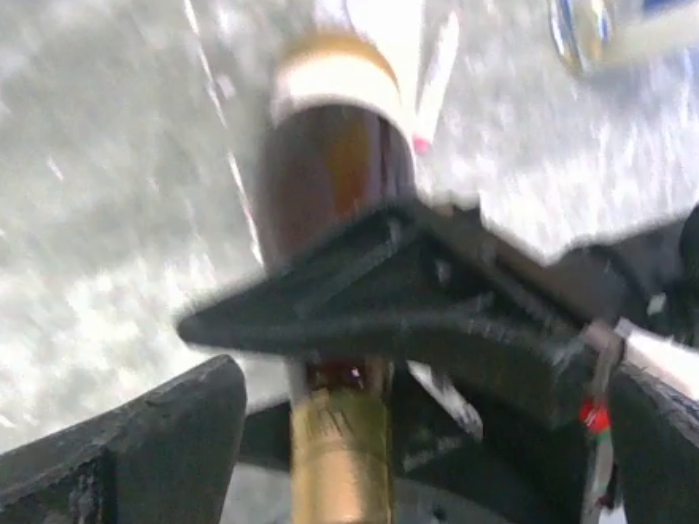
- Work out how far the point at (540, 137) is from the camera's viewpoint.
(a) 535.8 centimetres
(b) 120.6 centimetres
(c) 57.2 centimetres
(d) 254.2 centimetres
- c
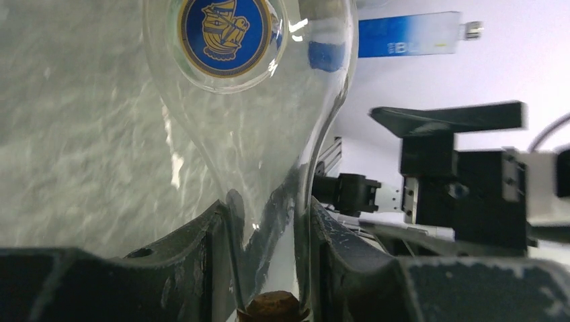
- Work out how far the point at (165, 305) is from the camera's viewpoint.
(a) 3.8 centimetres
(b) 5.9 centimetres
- b
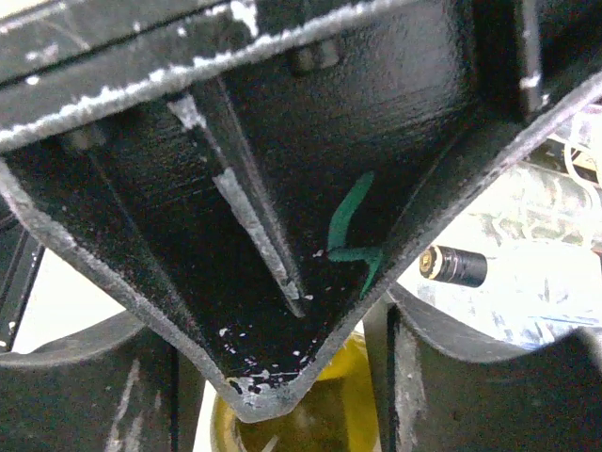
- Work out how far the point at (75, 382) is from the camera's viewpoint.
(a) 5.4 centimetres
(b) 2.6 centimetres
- a
